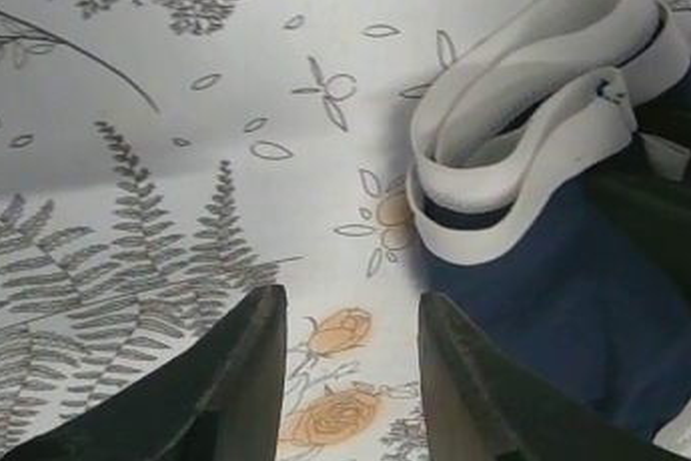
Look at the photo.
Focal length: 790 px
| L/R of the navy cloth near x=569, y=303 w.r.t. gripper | right |
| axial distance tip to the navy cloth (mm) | 32 |
